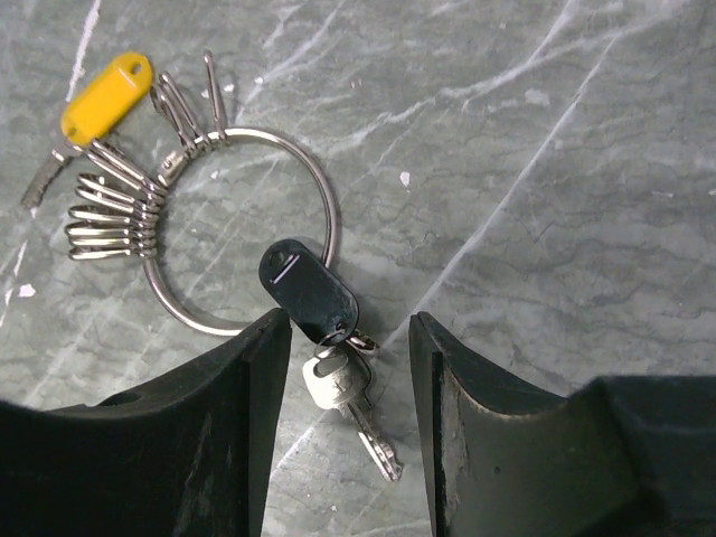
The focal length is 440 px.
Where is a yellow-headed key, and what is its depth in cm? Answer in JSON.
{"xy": [110, 95], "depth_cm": 18.7}
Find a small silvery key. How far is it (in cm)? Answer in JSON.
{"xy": [337, 375], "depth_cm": 16.3}
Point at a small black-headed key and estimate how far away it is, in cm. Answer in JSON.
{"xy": [294, 276], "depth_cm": 16.0}
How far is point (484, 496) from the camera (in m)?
0.064
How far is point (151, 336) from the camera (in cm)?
18.2
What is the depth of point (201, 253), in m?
0.180
